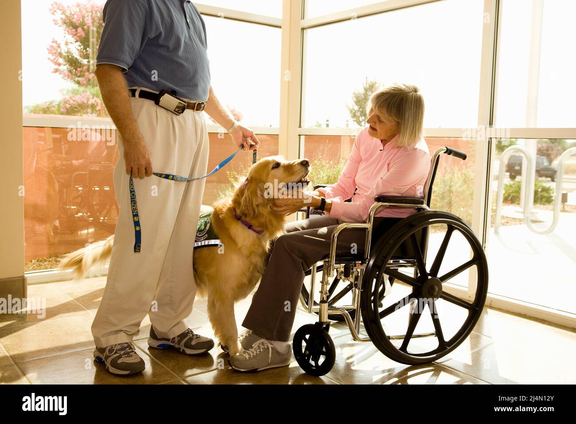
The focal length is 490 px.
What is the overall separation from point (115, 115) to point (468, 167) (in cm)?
221

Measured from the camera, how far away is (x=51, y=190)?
3.41 metres

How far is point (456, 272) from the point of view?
81.7 inches

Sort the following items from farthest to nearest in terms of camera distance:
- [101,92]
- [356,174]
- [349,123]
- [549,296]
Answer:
[349,123], [549,296], [356,174], [101,92]

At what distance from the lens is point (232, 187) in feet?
13.5

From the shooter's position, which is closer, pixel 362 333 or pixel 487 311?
pixel 362 333

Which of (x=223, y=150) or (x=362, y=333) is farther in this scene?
(x=223, y=150)

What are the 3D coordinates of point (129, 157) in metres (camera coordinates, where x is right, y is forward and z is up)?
(-0.60, 1.85, 0.21)

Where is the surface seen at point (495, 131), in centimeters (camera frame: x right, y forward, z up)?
(124, 291, 48)

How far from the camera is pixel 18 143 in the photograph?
257 centimetres

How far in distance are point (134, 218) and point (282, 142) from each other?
234 cm

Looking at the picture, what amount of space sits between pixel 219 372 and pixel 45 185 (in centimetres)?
213

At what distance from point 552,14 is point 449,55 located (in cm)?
60

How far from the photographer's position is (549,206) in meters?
2.89

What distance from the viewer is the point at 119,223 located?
77.7 inches

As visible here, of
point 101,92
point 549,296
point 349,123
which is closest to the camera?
point 101,92

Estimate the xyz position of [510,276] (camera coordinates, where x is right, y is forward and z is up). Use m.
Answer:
(1.41, 3.10, -0.41)

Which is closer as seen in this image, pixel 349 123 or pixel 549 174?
pixel 549 174

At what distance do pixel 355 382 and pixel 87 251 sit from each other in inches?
56.6

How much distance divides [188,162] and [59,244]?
6.24 feet

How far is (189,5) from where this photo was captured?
2.06m

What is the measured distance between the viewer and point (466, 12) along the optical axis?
9.83ft

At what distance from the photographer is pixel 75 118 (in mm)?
3383
